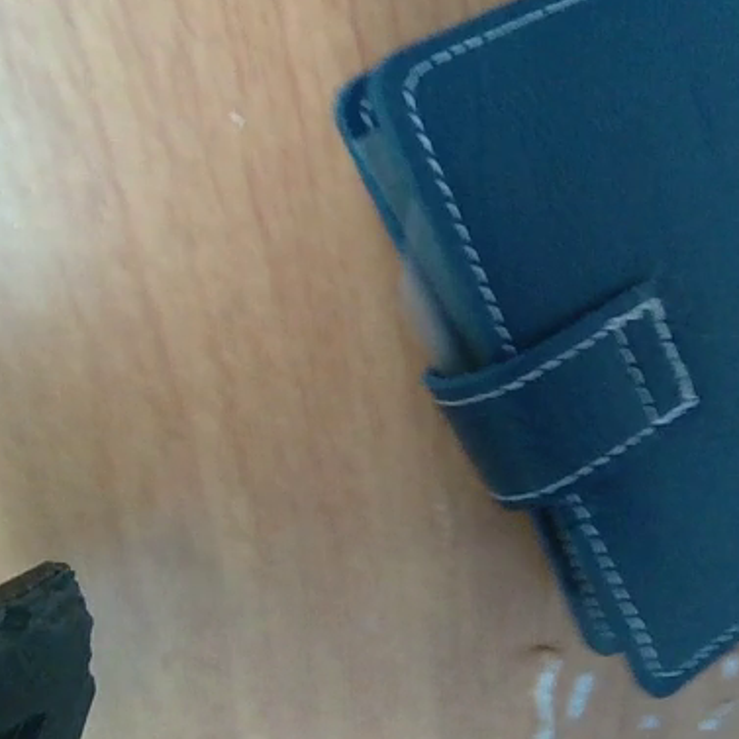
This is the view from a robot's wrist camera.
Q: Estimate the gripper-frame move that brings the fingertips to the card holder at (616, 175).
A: Right: 22 mm, up: 46 mm and forward: 33 mm.
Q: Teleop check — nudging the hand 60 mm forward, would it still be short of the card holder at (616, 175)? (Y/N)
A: N.
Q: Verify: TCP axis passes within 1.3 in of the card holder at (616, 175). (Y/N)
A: N.
